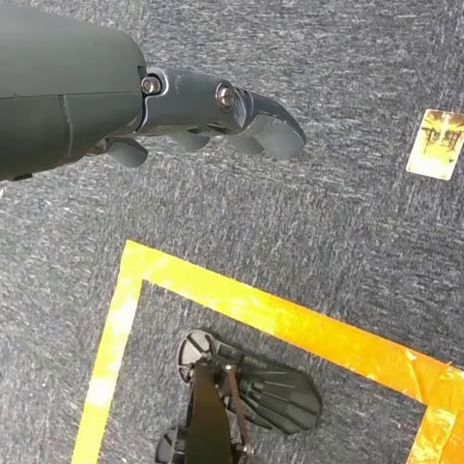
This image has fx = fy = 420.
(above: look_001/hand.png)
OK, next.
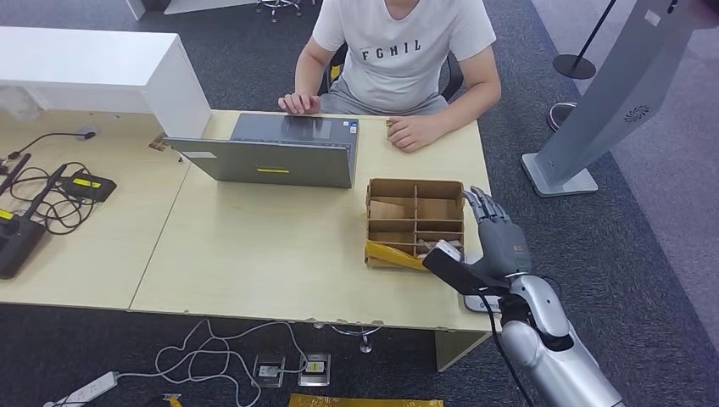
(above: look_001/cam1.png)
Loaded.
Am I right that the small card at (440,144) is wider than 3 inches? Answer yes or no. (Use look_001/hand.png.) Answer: No.
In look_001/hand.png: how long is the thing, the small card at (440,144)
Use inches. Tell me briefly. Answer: Looks like 3.2 inches.
